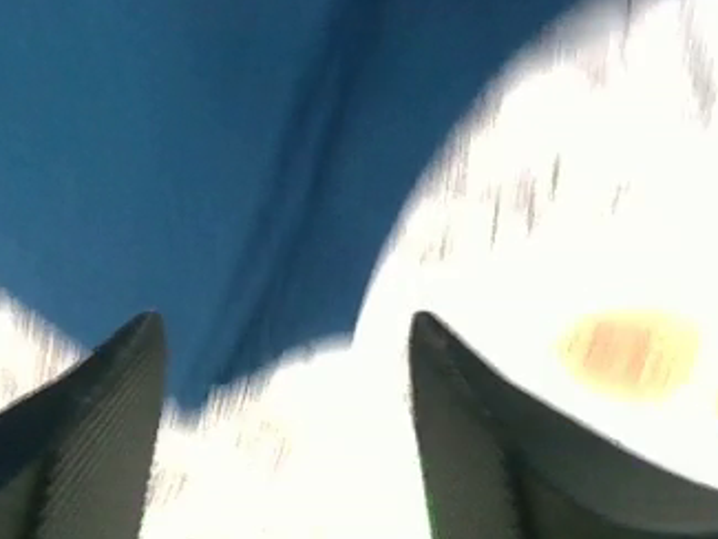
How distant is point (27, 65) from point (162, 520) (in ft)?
0.62

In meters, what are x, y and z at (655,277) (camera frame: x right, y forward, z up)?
(0.072, 0.219, -0.002)

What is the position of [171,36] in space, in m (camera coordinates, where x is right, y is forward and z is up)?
(-0.042, 0.191, 0.053)

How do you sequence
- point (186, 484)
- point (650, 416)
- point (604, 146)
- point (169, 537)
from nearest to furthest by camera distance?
point (604, 146), point (650, 416), point (186, 484), point (169, 537)

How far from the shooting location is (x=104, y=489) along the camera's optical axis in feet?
0.33

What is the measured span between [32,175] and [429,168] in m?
0.10

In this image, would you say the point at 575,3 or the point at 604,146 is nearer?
the point at 575,3

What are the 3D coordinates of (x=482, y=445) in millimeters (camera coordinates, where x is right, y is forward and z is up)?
(13, 92, -18)

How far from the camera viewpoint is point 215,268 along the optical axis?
0.754 feet

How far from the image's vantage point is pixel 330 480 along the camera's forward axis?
0.29 meters

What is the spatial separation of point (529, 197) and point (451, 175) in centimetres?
1.9

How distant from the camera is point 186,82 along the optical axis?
198mm

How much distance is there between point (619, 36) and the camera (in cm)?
18.1

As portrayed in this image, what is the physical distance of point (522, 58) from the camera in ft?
0.61

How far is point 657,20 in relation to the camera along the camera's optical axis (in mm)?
178

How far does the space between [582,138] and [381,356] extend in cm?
8.9

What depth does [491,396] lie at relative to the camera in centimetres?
10.5

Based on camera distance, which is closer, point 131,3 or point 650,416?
point 131,3

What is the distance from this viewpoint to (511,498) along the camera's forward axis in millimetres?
79

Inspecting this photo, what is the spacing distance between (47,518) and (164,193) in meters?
0.15

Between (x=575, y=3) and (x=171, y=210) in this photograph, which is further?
(x=171, y=210)

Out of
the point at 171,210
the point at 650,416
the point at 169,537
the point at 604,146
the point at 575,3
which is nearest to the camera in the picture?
the point at 575,3

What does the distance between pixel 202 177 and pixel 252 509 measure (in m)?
0.15
